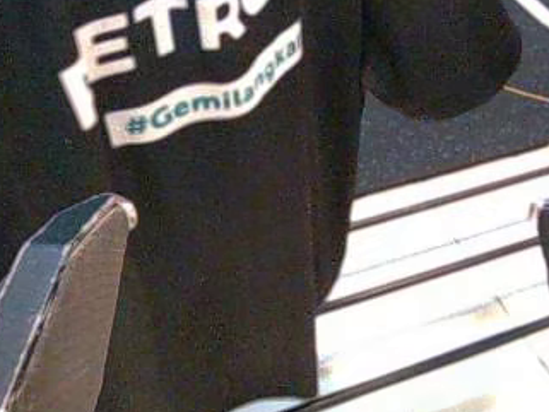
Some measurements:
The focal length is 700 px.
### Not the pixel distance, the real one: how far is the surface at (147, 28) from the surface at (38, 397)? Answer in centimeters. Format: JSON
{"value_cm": 33.0}

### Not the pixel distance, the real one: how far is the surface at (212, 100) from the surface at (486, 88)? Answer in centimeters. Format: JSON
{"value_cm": 24.6}

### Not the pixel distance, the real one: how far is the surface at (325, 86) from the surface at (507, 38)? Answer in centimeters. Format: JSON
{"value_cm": 15.0}

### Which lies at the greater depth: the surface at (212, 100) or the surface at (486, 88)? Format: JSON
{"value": "surface at (486, 88)"}

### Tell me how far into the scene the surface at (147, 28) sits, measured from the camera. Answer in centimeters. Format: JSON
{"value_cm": 38.1}

